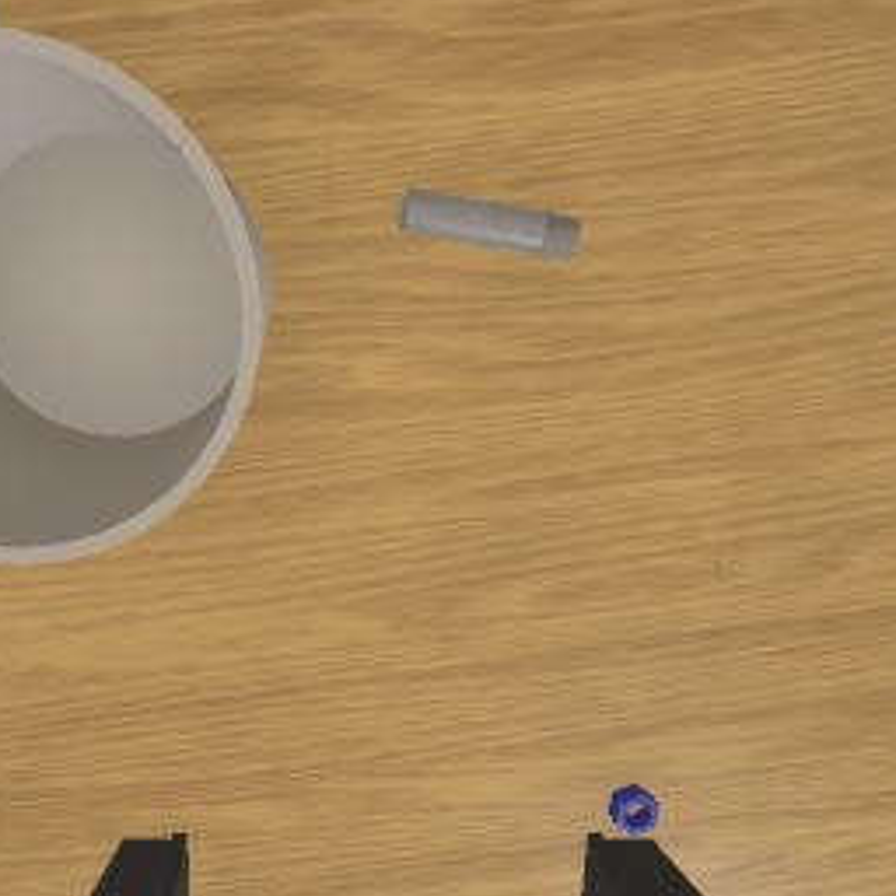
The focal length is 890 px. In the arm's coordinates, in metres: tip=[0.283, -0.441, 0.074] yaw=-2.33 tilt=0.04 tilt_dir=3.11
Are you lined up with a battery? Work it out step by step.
Battery: pixel (488, 225)
Where the gripper would land: (328, 520)
Gap right in the picture ≈ 0.037 m
Gap up in the picture ≈ 0.080 m
Picture right, in the arm's axes = (cos(yaw), sin(yaw)) = (cos(-2.33), sin(-2.33)) = (-0.688, -0.725)
Picture up, in the arm's axes = (-sin(yaw), cos(yaw)) = (0.725, -0.688)
Move = gap right × picture right + gap up × picture up = 0.037 × (-0.688, -0.725) + 0.080 × (0.725, -0.688) = (0.033, -0.082) m
New position = tip + move = (0.283, -0.441) + (0.033, -0.082) = (0.316, -0.523) m
Distance to move = √(0.033² + (-0.082)²) = 0.088 m
Lined up (within 0.02 m)? 0.088 ≥ 0.02, so no
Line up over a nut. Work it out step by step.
Nut: pixel (638, 817)
Where the gripper would land: (328, 520)
Gap right in the picture ≈ 0.098 m
Gap up in the picture ≈ -0.096 m
Picture right, in the arm's axes = (cos(yaw), sin(yaw)) = (cos(-2.33), sin(-2.33)) = (-0.688, -0.725)
Picture up, in the arm's axes = (-sin(yaw), cos(yaw)) = (0.725, -0.688)
Move = gap right × picture right + gap up × picture up = 0.098 × (-0.688, -0.725) + (-0.096) × (0.725, -0.688) = (-0.137, -0.005) m
New position = tip + move = (0.283, -0.441) + (-0.137, -0.005) = (0.146, -0.446) m
Distance to move = √((-0.137)² + (-0.005)²) = 0.137 m
Already lined up (within 0.02 m)? 0.137 ≥ 0.02, so no
